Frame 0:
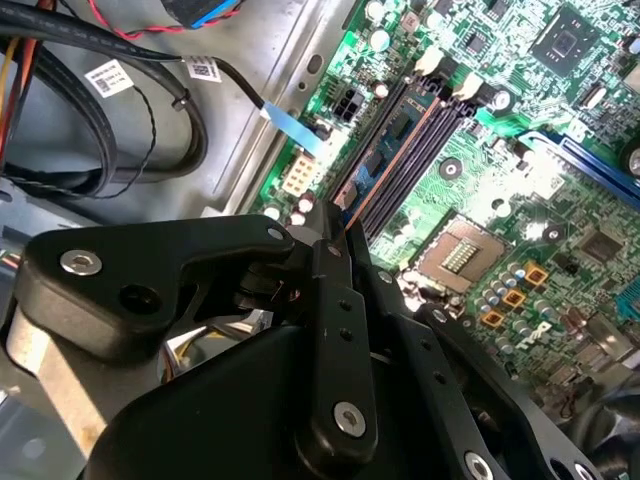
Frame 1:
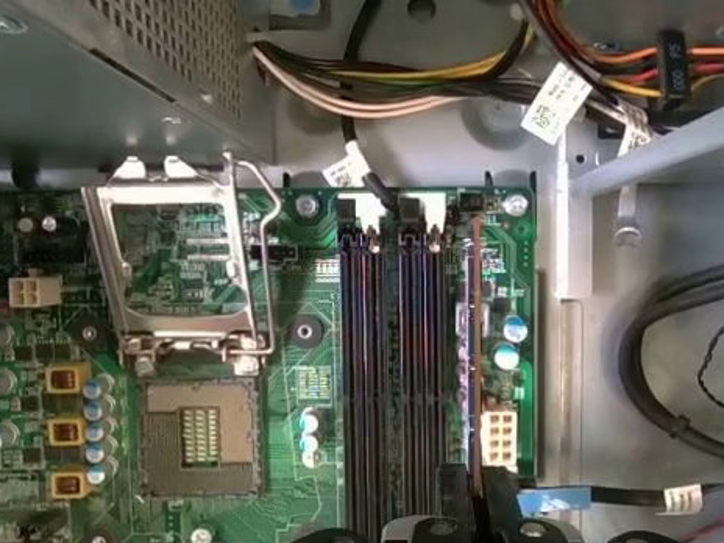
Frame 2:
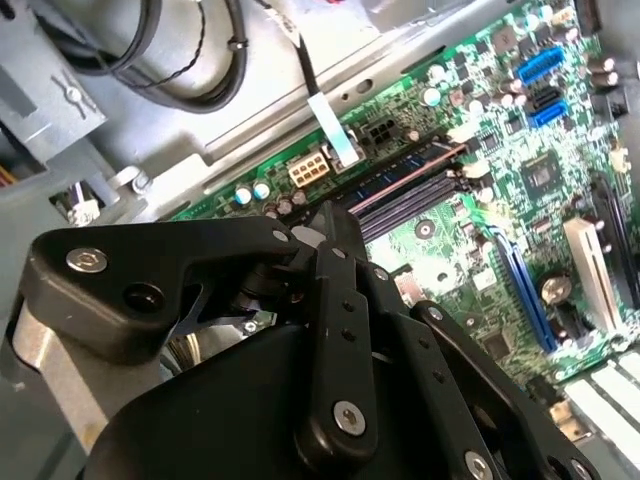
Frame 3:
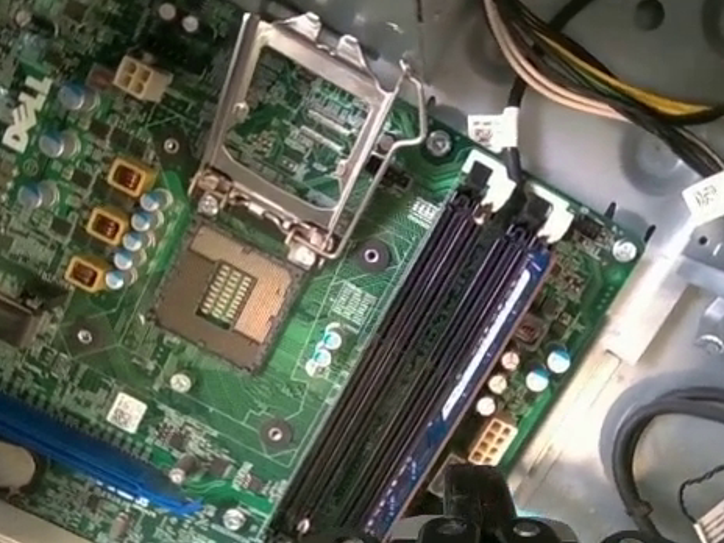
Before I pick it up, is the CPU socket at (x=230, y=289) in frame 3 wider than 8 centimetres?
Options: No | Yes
No
